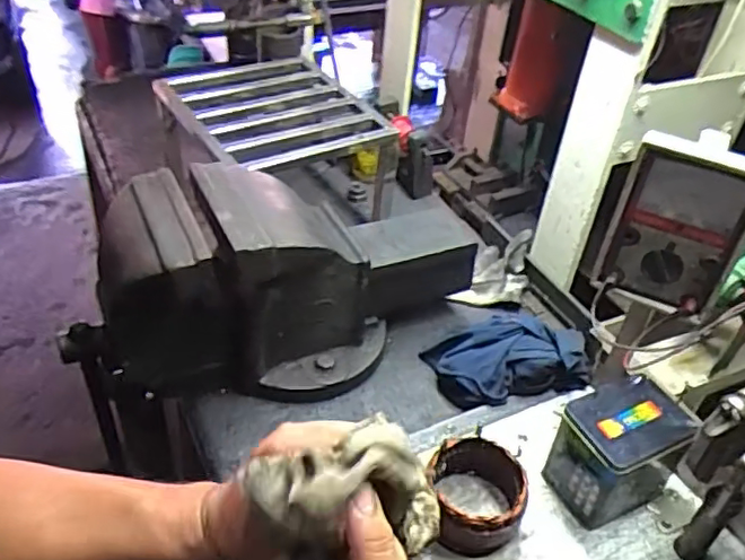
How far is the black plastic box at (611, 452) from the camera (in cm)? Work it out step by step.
Edge pixels: (665, 393), (563, 503)
True size ~ 17.4 cm
Size in pixels = sqrt((665 - 563)**2 + (503 - 393)**2) = 150 px
Focal length ~ 670 px
Distance from the camera = focal length * true size / size in pixels = 670 * 17.4 / 150 = 77.7 cm
